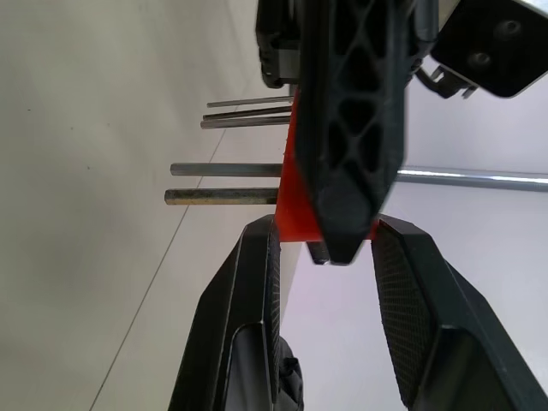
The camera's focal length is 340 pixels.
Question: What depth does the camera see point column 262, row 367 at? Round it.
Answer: Approximately 0.06 metres.

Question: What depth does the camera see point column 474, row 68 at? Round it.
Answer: Approximately 0.14 metres.

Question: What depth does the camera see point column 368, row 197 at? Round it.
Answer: Approximately 0.07 metres.

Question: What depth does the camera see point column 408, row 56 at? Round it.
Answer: Approximately 0.08 metres.

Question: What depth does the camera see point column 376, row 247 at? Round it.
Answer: Approximately 0.08 metres.

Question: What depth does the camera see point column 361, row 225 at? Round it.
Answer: Approximately 0.08 metres.

